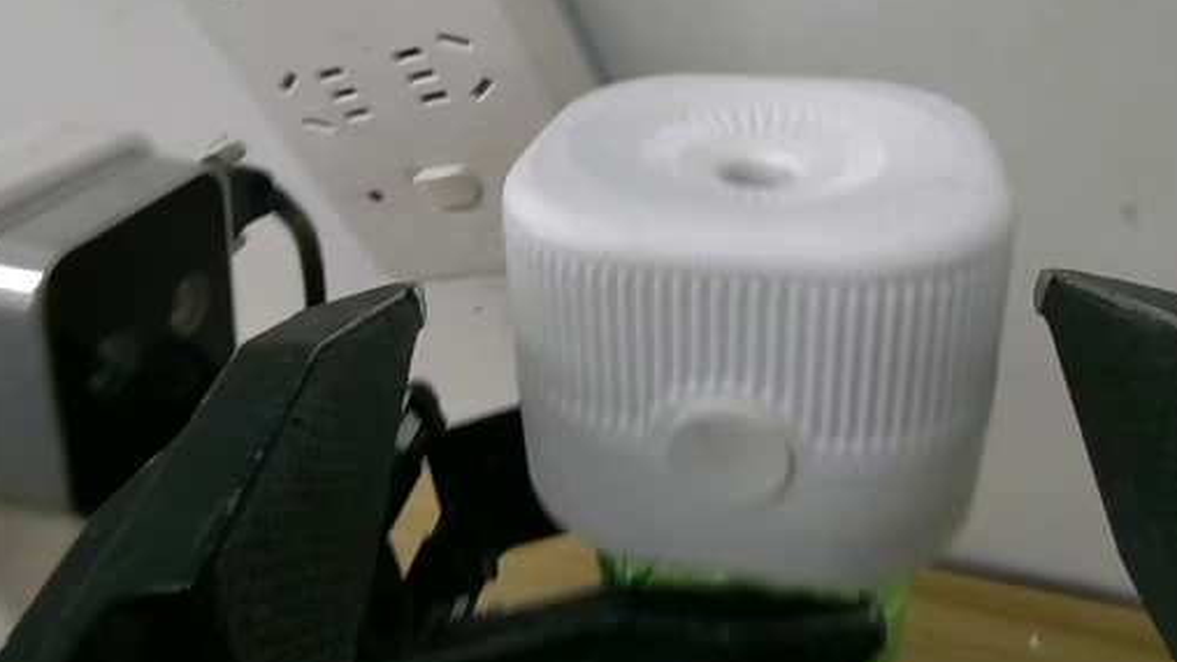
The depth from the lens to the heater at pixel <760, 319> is 3 inches.
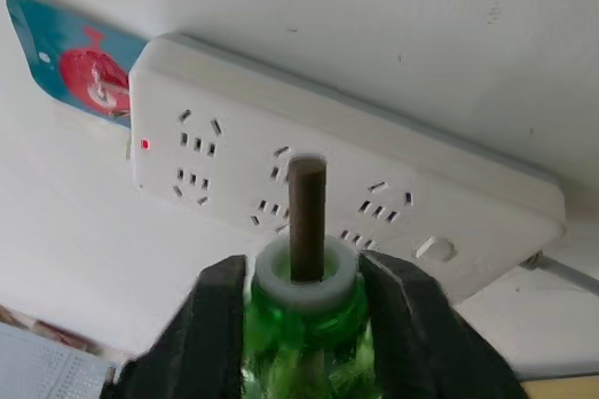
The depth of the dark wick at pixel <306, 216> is 3 inches.
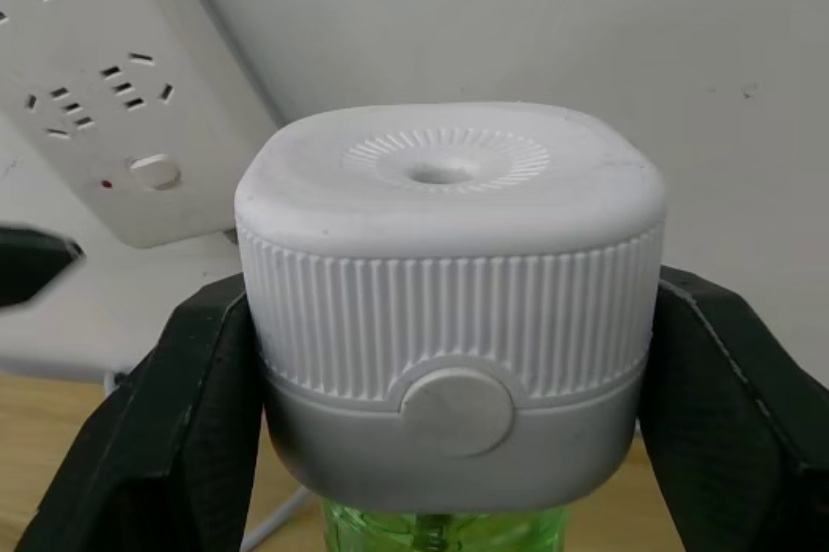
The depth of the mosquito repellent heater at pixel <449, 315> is 3 inches.
